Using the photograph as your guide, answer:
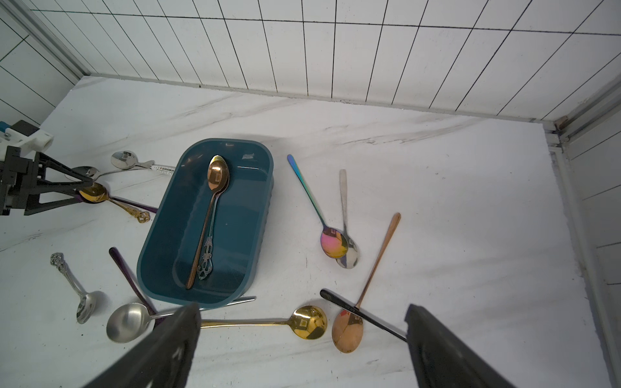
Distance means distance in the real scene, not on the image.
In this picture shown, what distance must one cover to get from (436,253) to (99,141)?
28.50 inches

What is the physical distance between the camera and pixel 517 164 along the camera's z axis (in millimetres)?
383

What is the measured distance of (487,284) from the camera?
313 mm

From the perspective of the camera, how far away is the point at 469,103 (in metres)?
0.43

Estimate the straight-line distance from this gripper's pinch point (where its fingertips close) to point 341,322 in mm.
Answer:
234

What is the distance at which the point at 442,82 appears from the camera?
41.3cm

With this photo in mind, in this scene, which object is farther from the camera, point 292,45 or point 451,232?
point 292,45

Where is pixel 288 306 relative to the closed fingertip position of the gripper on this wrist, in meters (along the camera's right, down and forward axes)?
(-0.020, 0.105, 0.229)

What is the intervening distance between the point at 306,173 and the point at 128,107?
48.7cm

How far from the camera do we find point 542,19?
305 millimetres

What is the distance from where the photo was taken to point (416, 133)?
1.416 ft

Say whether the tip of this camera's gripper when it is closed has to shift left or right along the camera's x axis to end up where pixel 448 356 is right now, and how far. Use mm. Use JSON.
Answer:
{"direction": "right", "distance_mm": 48}

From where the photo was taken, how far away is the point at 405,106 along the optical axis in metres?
0.47

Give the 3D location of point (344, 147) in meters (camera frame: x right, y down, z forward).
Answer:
(0.085, -0.087, 0.433)

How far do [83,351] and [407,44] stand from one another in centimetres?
69.2

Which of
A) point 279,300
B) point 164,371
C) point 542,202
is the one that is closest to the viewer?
point 164,371

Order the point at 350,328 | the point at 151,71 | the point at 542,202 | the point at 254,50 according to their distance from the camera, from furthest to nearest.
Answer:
the point at 151,71 > the point at 254,50 > the point at 542,202 > the point at 350,328

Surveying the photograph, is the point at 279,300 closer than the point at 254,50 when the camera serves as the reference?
Yes

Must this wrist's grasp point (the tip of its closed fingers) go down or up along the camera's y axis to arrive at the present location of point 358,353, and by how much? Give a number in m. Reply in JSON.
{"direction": "down", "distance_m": 0.150}

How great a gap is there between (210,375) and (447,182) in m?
0.47

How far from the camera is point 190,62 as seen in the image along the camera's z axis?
0.52 metres

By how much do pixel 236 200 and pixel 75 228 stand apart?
31.4 cm

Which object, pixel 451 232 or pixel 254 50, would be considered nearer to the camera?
pixel 451 232

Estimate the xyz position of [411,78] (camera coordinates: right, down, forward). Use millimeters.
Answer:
(214, -210, 422)

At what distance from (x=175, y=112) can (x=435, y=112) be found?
23.18 inches

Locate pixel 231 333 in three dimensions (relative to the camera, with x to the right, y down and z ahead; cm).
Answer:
(-10.1, 18.9, 31.6)

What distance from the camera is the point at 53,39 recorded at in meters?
0.56
